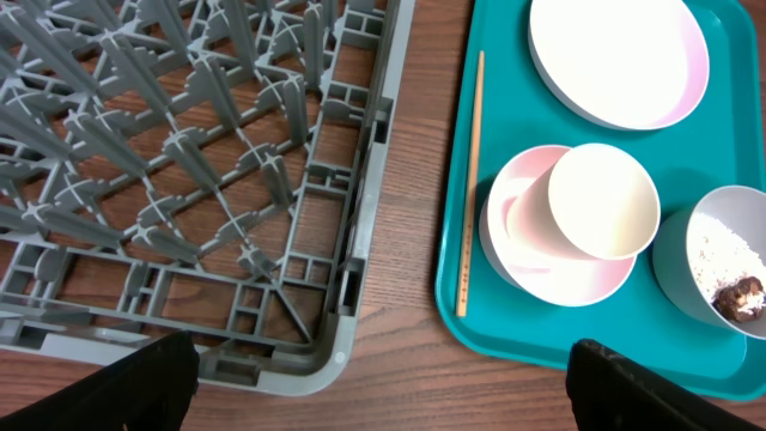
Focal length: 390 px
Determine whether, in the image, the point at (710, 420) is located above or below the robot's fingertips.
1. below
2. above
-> 1.
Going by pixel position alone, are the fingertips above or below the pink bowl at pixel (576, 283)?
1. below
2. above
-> 1.
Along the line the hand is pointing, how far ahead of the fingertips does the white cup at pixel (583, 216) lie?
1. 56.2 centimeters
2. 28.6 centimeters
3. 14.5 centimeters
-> 3.
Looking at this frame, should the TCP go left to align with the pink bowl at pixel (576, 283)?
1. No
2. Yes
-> 1.
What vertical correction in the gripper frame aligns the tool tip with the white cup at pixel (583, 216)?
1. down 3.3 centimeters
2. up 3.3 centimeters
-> 1.
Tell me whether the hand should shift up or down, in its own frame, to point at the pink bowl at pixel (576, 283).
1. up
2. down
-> 2.
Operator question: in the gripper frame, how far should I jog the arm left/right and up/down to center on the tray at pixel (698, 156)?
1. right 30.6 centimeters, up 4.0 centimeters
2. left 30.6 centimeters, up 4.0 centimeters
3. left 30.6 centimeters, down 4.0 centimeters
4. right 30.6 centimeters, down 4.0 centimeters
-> 4.
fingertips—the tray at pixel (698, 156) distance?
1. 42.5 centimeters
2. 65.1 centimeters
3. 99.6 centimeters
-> 1.
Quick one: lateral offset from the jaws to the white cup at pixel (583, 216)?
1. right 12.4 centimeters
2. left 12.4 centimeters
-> 1.
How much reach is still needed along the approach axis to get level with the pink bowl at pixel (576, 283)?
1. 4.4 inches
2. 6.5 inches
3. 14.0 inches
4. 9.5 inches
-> 2.
